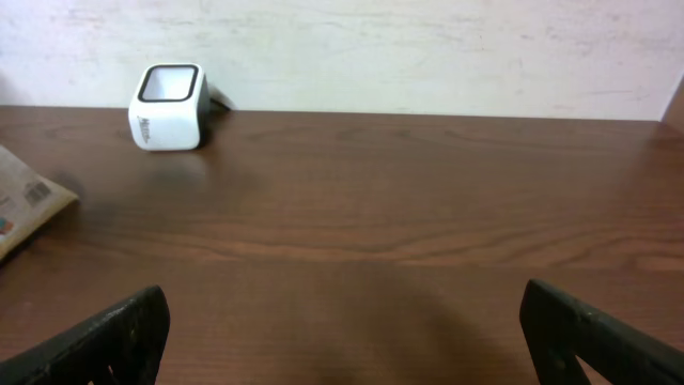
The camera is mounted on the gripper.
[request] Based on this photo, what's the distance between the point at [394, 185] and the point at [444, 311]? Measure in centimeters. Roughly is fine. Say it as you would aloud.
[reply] Seventeen centimetres
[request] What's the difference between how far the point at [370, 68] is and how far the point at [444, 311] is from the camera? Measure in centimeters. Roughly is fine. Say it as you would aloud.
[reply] Twenty-eight centimetres
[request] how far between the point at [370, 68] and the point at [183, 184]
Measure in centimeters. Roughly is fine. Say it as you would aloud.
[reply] Thirty-three centimetres
